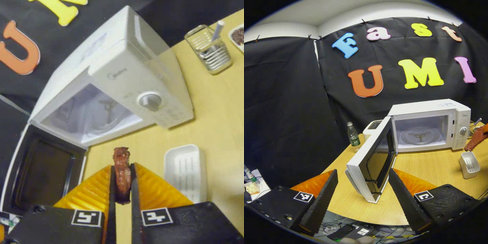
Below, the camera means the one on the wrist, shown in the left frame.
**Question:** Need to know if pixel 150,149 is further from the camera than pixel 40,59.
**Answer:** no

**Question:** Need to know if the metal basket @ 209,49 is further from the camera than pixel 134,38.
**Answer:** yes

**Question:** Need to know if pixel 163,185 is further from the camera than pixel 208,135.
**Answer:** no

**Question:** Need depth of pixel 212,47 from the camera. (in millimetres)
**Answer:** It's roughly 329 mm from the lens.

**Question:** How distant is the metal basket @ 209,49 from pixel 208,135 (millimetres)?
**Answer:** Estimated: 248 mm.

